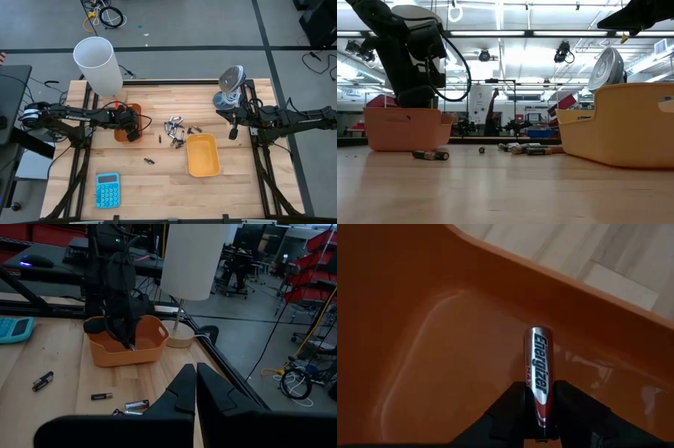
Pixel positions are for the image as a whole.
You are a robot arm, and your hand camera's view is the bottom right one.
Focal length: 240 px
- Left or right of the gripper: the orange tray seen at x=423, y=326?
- I'd say left.
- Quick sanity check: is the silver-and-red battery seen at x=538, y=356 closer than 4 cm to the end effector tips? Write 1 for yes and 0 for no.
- 1
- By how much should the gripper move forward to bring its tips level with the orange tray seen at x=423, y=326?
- Still 57 mm.
